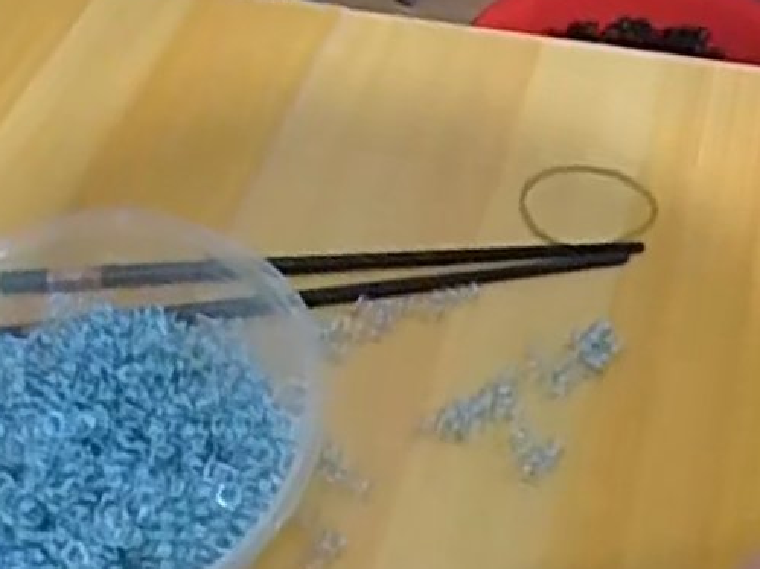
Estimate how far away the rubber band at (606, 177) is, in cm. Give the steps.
Edges: (517, 203), (658, 203)
True size ≈ 5.4 cm
Size in pixels = 658 - 517 = 141 px
Focal length ≈ 1170 px
Depth = focal length × true size / size in pixels = 1170 × 5.4 / 141 = 44.8 cm
